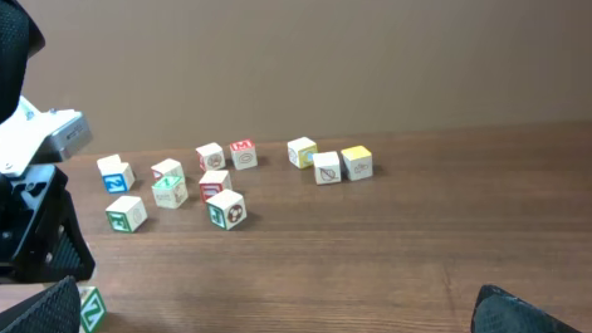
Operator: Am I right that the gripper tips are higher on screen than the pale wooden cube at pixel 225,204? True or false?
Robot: False.
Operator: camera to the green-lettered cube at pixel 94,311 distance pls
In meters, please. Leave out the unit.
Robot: 0.339
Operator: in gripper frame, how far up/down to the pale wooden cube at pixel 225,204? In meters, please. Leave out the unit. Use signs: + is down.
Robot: 0.161
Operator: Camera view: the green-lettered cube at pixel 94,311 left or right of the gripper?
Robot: left
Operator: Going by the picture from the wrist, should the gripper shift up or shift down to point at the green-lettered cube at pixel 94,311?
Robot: down
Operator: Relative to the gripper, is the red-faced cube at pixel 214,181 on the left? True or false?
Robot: True.
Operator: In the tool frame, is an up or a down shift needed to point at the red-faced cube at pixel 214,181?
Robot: down
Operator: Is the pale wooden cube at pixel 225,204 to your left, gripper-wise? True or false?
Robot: True.
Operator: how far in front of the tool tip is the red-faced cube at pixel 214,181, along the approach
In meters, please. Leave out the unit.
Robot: 0.359
